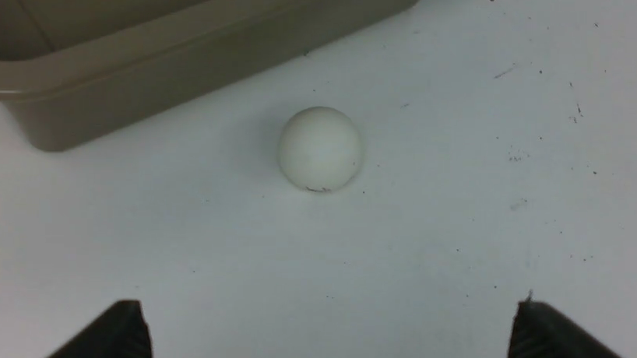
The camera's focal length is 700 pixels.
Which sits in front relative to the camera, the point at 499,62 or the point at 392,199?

point at 392,199

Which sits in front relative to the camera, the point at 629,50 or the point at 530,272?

point at 530,272

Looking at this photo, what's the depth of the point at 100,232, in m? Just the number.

0.302

